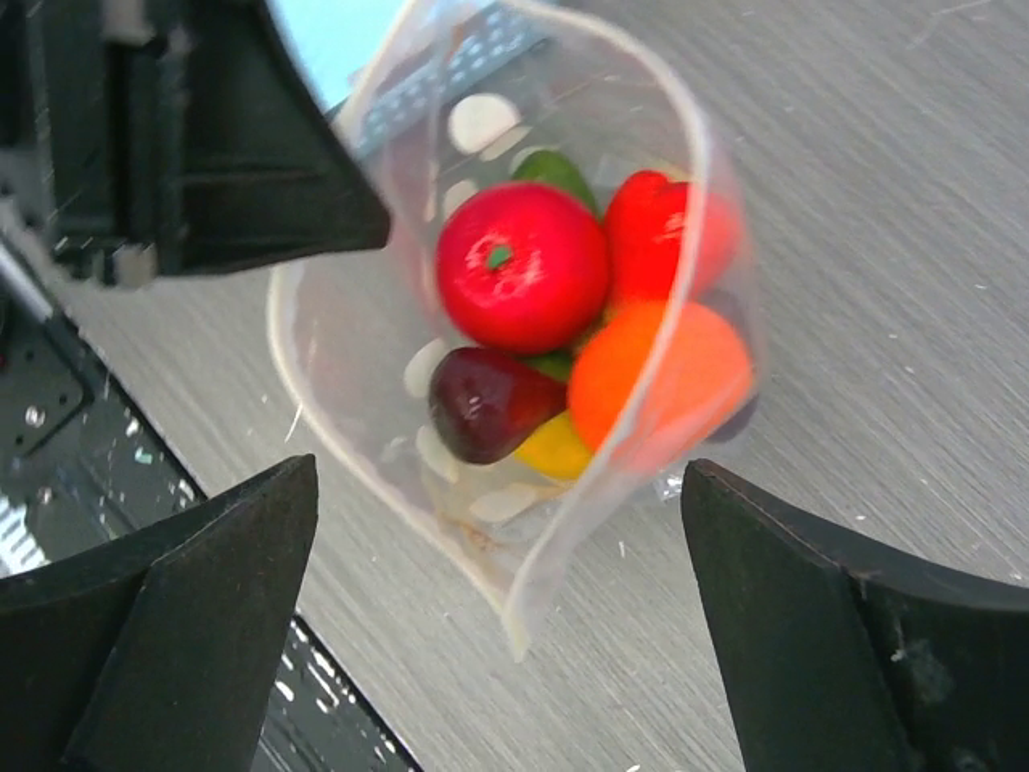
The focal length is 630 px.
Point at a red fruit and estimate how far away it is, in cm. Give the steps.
Position in the image: (523, 266)
Edge pixels: (438, 268), (610, 268)
Size in the image = 610 - 438 = 172 px
True size ≈ 7.4 cm
Distance from the camera = focal length · true size / size in the image = 630 · 7.4 / 172 = 27.1 cm
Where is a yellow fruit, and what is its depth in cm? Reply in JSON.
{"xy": [555, 451], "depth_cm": 28.4}
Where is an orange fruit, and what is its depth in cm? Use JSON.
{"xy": [701, 381], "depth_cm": 23.9}
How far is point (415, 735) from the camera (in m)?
0.38
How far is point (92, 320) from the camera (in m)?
0.43
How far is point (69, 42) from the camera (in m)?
0.11
